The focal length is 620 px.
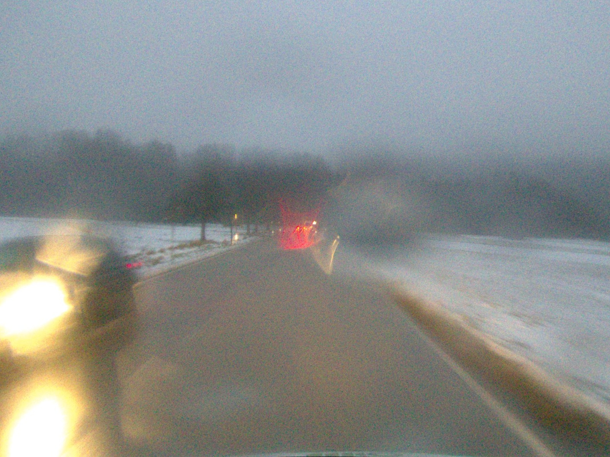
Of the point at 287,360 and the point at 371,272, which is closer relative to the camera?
the point at 287,360

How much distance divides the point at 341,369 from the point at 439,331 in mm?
2934

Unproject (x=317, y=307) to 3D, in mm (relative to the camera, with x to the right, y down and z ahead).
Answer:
(243, 1426, 11618)

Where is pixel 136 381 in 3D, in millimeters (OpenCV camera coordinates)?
(-1699, 1472, 6276)

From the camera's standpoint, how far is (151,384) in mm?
6110

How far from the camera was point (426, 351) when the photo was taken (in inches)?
298

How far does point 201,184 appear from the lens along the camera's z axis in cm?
5273

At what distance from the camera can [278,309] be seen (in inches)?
452

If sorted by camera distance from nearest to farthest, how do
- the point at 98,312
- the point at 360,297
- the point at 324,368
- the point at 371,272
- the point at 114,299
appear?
1. the point at 324,368
2. the point at 98,312
3. the point at 114,299
4. the point at 360,297
5. the point at 371,272

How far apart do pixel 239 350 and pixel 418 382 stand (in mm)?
2483

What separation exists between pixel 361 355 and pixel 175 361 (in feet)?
7.15

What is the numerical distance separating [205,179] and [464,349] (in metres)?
47.1

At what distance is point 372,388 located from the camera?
19.4ft

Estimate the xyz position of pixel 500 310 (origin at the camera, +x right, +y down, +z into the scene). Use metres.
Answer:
(4.35, 1.74, 13.57)

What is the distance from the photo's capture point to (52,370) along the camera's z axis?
7.80 meters

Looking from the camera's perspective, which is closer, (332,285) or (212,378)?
(212,378)

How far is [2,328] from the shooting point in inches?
308

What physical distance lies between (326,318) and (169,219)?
1926 centimetres

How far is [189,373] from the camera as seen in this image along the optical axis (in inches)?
256

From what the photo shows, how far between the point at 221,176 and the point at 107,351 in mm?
46973

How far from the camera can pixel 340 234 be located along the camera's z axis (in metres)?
48.4

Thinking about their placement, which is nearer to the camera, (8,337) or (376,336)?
(8,337)

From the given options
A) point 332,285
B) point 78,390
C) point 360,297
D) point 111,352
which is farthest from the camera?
point 332,285
